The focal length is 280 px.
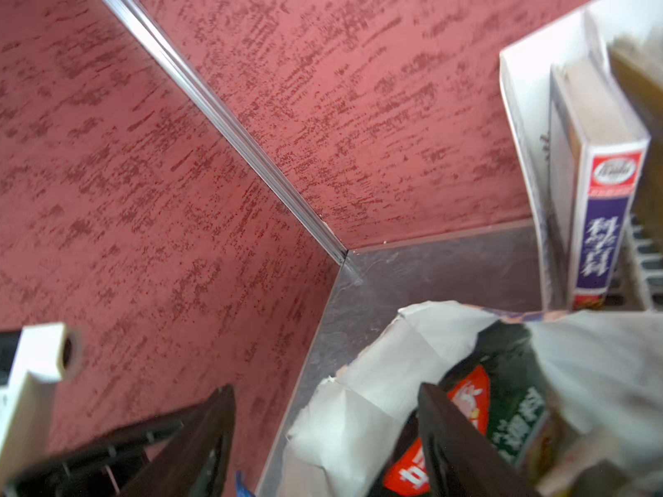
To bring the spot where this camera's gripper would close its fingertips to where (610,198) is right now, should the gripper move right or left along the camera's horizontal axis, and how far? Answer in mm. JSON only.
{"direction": "right", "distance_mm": 241}

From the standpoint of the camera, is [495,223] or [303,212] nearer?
[495,223]

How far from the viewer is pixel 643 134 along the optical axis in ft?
0.70

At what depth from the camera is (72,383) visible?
0.38 meters

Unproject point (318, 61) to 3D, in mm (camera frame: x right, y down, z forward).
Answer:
(-22, -286, 451)

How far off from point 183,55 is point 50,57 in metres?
0.20

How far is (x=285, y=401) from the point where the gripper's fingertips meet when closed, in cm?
62.3

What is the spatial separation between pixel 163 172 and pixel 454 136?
519 mm

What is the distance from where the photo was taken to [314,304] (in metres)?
0.74

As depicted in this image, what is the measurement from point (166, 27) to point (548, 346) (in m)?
0.69

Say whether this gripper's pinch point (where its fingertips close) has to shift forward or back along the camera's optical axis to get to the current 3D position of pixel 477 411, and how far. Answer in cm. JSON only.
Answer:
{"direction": "forward", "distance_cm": 11.7}

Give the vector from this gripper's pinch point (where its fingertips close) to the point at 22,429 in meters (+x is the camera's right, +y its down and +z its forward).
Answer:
(-0.165, 0.043, 0.051)

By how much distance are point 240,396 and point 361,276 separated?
1.189ft

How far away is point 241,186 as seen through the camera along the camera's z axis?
2.039 ft

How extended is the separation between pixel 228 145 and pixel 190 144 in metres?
0.08

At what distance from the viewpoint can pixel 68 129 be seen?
40.7 cm

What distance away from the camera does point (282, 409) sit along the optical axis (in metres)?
0.64

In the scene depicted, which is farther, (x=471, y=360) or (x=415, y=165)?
(x=415, y=165)

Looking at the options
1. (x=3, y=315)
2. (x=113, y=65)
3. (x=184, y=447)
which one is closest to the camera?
(x=184, y=447)

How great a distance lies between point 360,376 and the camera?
0.749ft

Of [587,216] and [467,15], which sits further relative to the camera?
[467,15]

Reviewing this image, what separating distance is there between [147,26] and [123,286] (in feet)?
1.42

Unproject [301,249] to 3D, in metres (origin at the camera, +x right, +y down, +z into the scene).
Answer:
(-0.081, 0.003, 0.732)

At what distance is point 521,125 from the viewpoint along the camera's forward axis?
0.38m

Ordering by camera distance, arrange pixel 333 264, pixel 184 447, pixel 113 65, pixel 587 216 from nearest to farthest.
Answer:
pixel 184 447 < pixel 587 216 < pixel 113 65 < pixel 333 264

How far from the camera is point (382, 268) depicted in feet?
2.18

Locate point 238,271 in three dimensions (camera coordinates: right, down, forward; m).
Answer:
(-0.200, 0.044, 0.592)
